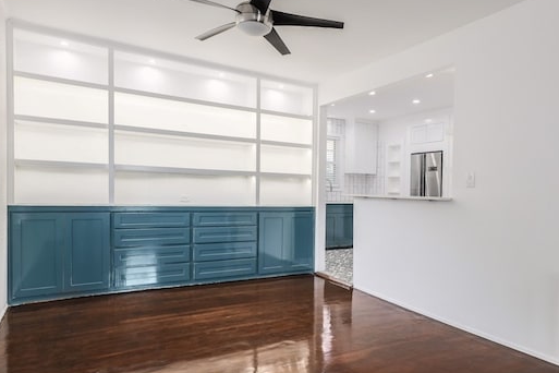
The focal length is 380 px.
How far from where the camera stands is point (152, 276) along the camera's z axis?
4.42 m

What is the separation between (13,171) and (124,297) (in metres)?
1.64

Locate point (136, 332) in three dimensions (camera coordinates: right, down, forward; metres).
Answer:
(-1.15, 1.18, 3.11)

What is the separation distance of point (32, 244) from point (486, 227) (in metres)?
4.20

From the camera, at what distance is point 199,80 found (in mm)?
5017

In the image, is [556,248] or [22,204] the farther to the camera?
[22,204]

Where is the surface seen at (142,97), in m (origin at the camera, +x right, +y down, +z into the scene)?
(-1.63, -1.06, 4.69)

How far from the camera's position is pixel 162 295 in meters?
4.22

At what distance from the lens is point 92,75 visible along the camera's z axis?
4.44m

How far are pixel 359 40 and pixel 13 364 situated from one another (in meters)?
3.82

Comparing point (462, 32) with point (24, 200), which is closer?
point (462, 32)

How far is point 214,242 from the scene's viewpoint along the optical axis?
4.75 m

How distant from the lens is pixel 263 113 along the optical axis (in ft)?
17.2

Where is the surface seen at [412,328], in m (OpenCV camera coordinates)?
(1.14, 1.22, 3.16)

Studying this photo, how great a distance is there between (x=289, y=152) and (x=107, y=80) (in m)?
2.51

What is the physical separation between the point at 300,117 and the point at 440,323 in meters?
3.26

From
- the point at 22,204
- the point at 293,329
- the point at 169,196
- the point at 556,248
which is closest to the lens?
the point at 556,248

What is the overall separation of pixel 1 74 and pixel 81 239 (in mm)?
1667

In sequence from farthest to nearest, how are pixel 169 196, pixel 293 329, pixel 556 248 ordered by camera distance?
1. pixel 169 196
2. pixel 293 329
3. pixel 556 248

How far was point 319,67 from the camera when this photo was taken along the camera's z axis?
4.67 m

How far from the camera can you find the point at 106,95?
14.7ft

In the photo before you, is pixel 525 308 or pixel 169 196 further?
pixel 169 196

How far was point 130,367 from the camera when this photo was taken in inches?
97.6
